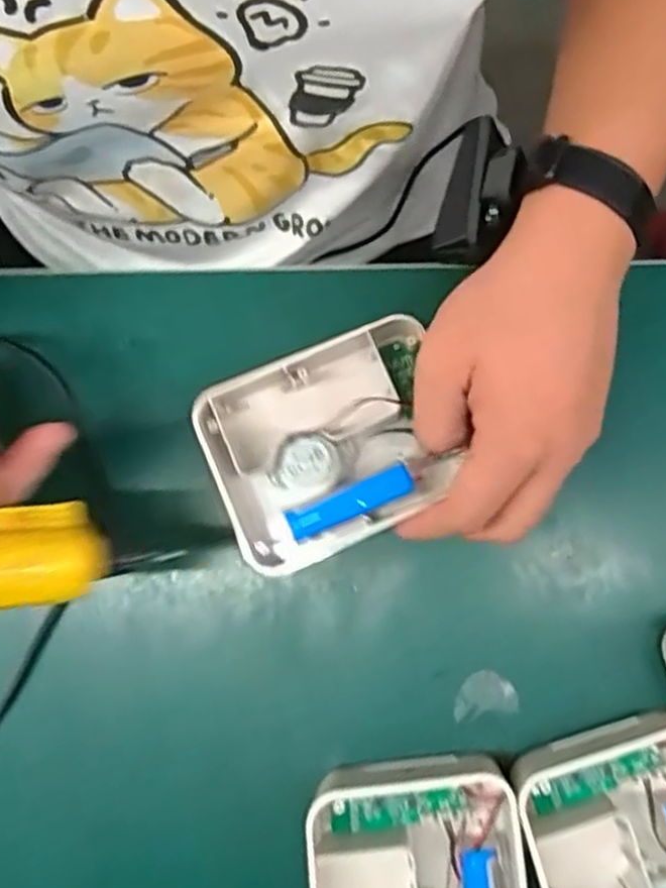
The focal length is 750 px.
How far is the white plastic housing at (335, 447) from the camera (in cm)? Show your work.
Opposite edges: (191, 423), (424, 331)
Actual span ≈ 13.1 cm
Span in the image = √((424 − 191)² + (423 − 331)²) = 251 px
Depth = focal length × actual span ÷ span in the image = 750 × 13.1 ÷ 251 = 39.1 cm
